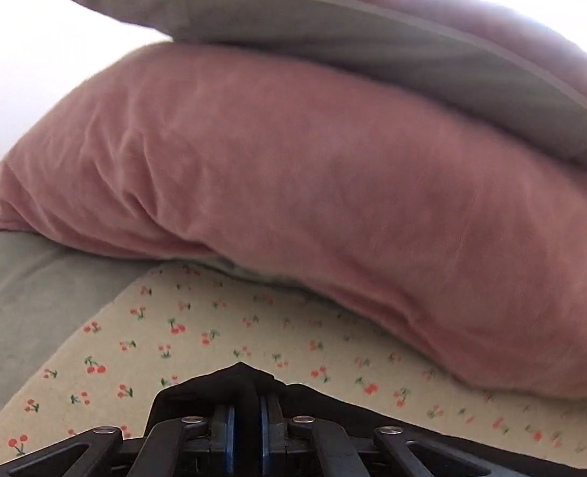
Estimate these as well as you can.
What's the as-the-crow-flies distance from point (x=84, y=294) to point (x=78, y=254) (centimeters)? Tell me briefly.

About 7.4 cm.

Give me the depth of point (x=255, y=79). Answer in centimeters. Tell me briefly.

Approximately 35.7 cm.

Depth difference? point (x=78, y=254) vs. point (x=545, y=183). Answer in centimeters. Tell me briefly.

Point (x=78, y=254) is farther by 8.2 cm.

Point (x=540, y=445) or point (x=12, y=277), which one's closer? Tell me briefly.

Point (x=540, y=445) is in front.

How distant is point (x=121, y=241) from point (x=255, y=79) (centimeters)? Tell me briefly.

It's about 19.9 cm.

